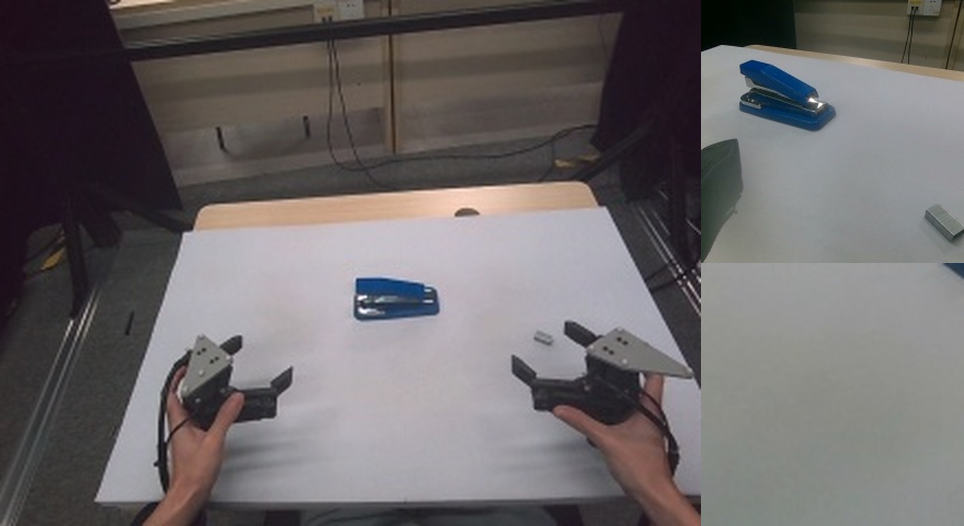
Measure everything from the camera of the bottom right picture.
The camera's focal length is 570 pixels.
Question: Which is closest to the camera between the spot at pixel (794, 514) and the spot at pixel (817, 282)?
Answer: spot at pixel (794, 514)

Question: Between the spot at pixel (799, 316) and the spot at pixel (957, 421), which is at greater depth?
Answer: spot at pixel (799, 316)

Question: Looking at this photo, what's the depth of the spot at pixel (896, 477)? Report lengths in centimeters. Roughly is fine. Digits only.
Answer: 18

Question: Any idea how far the spot at pixel (799, 316) is from the spot at pixel (754, 269)? Report lengths in centimeters. Roughly is fine. Digits only.
Answer: 5

Question: What's the distance from my viewpoint to the spot at pixel (754, 269)? Report lengths in centimeters. Roughly is fine. Digits only.
Answer: 28

Question: Please compute the straight-line distance between the spot at pixel (794, 514) and the spot at pixel (896, 477). Report lengths in centimeters. Roughly is fine. Digits only.
Answer: 3

Question: Give the depth of the spot at pixel (962, 511) relative to the camera. Report lengths in centimeters. Roughly is fine. Digits only.
Answer: 17

